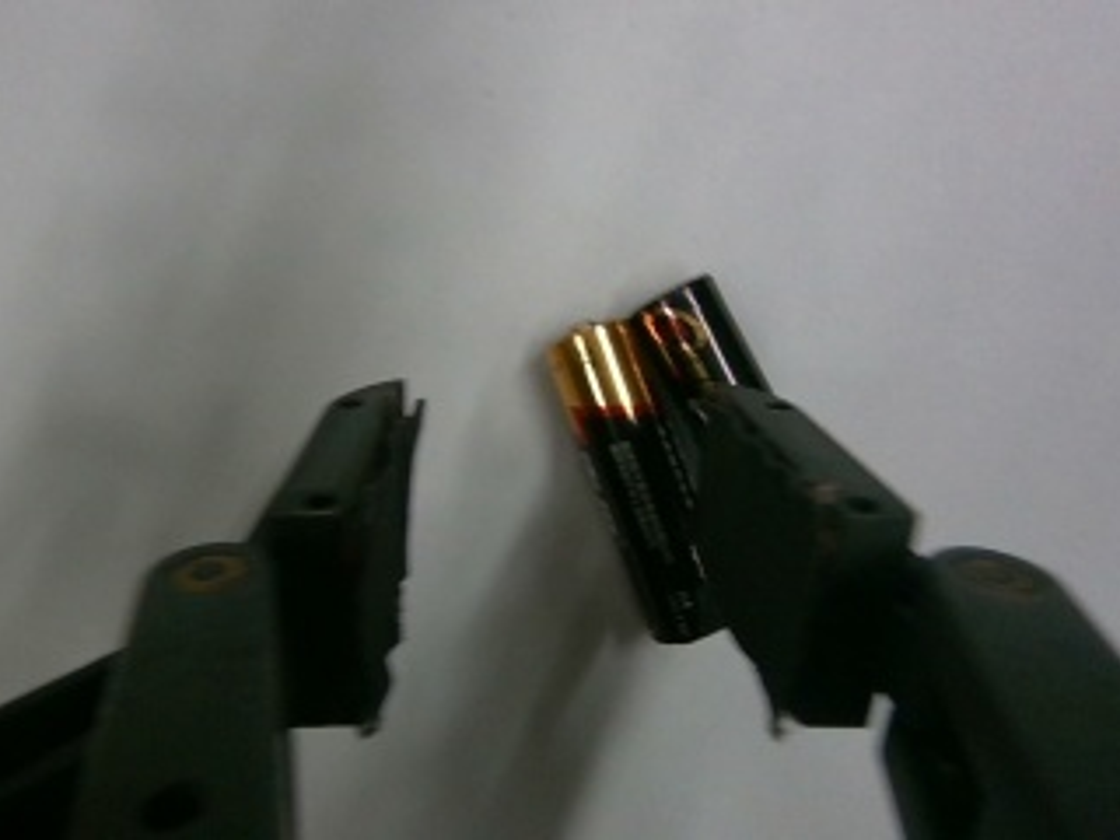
From where the picture was taken, the black-and-gold AA battery near <638, 477> is about 11 centimeters away.
The true length of the black-and-gold AA battery near <638, 477>, not its pixel size, is 5 centimeters.
